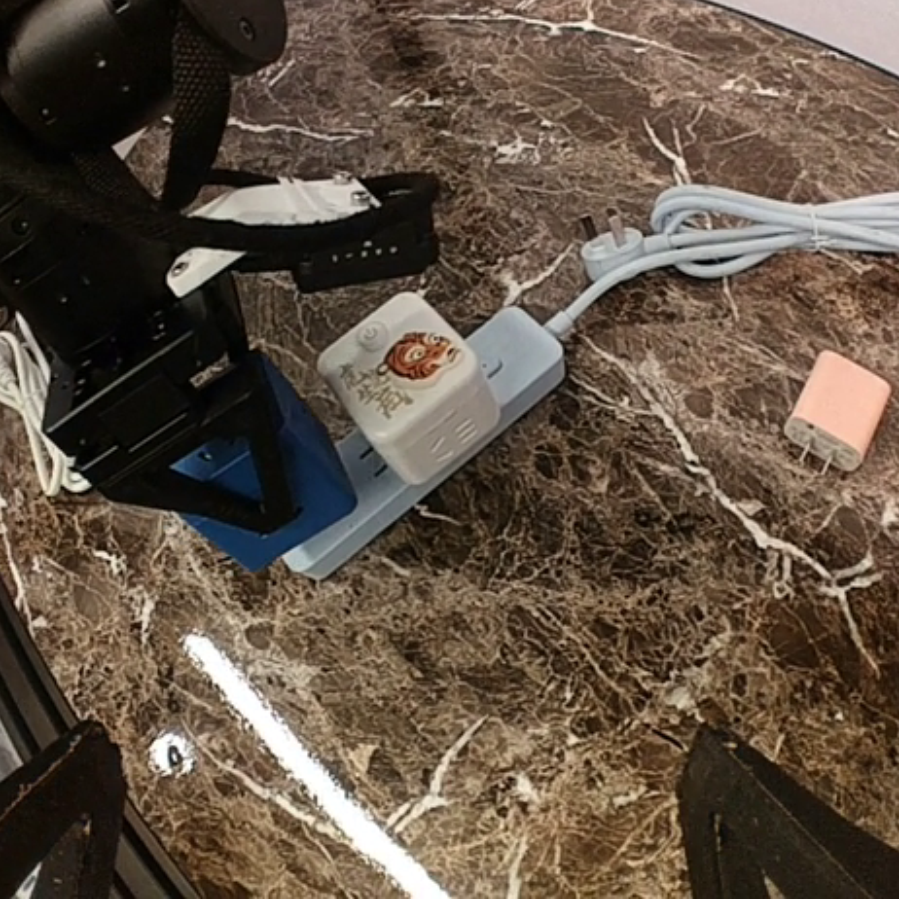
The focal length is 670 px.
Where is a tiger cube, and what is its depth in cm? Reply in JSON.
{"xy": [401, 372], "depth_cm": 27.2}
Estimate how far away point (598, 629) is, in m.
0.289
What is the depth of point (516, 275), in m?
0.380
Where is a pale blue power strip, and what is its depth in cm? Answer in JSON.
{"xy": [522, 355], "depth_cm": 32.6}
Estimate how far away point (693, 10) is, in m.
0.435
